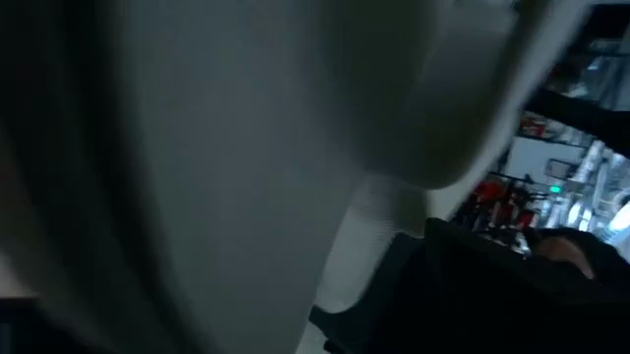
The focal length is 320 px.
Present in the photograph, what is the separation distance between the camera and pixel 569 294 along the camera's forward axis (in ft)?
0.19

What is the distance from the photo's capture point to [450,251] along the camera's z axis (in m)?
0.09

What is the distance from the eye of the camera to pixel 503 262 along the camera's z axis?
0.235 ft
